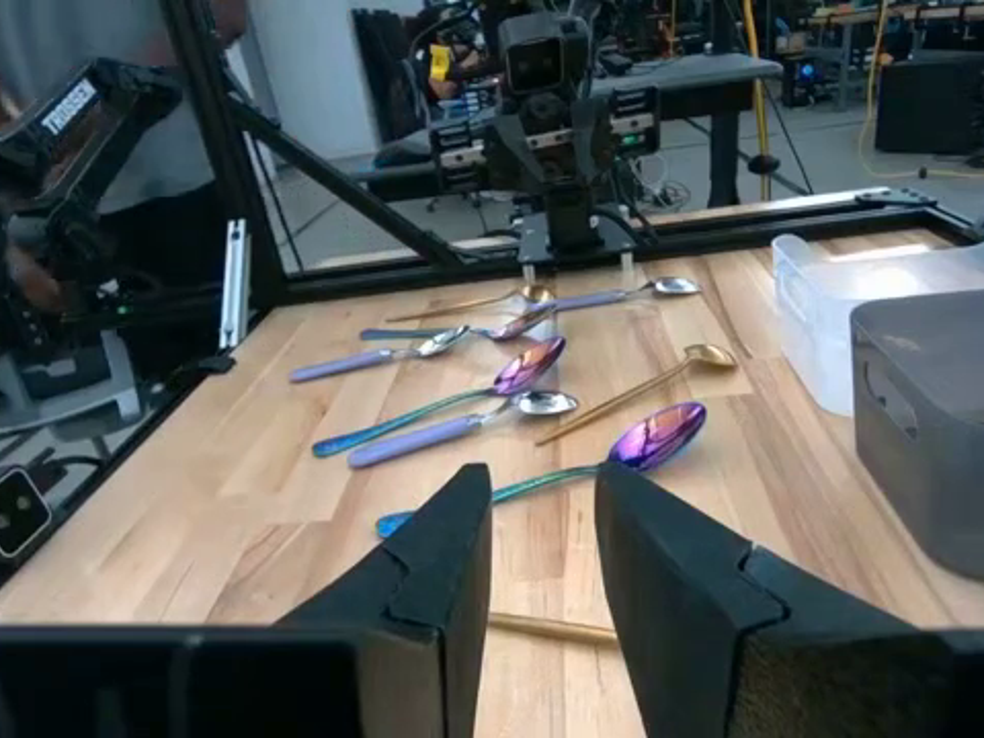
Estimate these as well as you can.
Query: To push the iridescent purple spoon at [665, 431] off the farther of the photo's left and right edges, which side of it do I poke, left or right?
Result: Right
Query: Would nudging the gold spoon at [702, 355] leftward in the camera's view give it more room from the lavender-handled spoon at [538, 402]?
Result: No
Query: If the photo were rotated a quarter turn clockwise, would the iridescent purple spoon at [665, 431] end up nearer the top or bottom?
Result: Bottom
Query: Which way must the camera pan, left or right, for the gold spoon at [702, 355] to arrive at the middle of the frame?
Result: Right
